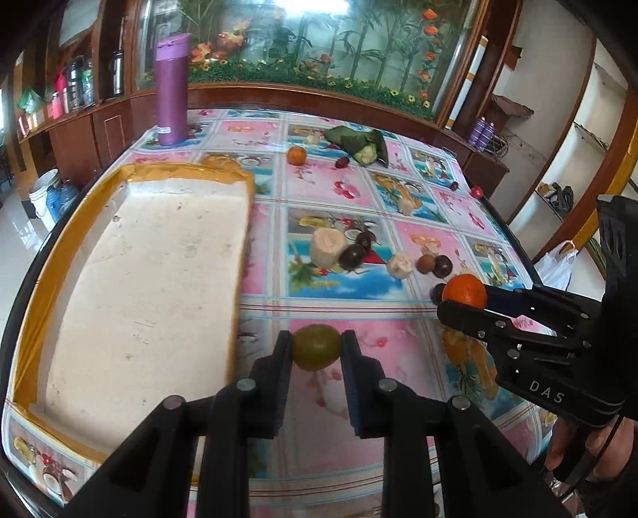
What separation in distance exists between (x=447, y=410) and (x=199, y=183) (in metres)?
0.303

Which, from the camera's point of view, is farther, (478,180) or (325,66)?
(478,180)

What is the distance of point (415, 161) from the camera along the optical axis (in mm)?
494

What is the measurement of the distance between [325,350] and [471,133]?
5.444 feet

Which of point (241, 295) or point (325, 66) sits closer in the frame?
point (241, 295)

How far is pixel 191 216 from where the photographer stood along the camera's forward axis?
0.243m

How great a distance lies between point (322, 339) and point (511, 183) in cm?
182.9

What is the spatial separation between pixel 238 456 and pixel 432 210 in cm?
42.4

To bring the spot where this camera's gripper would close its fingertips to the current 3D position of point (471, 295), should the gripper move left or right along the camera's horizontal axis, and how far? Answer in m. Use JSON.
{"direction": "right", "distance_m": 0.108}

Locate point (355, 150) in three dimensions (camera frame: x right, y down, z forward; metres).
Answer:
(0.075, -0.232, 0.412)

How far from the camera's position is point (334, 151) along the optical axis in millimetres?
430

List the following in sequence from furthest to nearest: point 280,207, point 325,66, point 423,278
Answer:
point 325,66
point 280,207
point 423,278

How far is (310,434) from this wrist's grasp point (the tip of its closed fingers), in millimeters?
78

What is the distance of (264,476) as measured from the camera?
0.118 metres

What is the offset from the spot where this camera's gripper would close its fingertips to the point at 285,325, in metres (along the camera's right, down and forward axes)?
(-0.024, 0.007, 0.065)

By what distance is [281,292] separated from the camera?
21.4 cm

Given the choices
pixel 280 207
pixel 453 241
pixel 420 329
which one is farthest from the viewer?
pixel 453 241

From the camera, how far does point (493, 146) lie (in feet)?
3.598

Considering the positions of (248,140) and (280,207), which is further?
(248,140)

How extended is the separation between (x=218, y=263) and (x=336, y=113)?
1.207 m

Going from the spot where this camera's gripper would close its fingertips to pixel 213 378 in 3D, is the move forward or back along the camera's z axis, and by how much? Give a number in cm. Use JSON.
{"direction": "forward", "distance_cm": 2.2}

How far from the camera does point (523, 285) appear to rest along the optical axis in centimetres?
31.8

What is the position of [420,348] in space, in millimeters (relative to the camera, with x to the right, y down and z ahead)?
(98, 69, 207)

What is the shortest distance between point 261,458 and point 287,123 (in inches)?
21.88

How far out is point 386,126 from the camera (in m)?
1.141

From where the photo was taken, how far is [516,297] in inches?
5.35

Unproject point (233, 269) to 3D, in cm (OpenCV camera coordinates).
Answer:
(-7.4, -0.5, 21.4)
